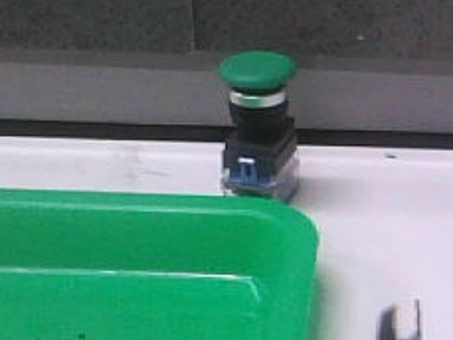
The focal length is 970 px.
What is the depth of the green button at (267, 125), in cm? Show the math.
Actual span ≈ 3.2 cm
Edges: (231, 127), (295, 125)
Span in the image = √((295 - 231)² + (127 - 125)²) = 64 px
Depth = focal length · actual span / span in the image = 970 · 3.2 / 64 = 48.5 cm
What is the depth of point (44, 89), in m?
0.554
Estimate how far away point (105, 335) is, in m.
0.401
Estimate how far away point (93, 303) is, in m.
0.420
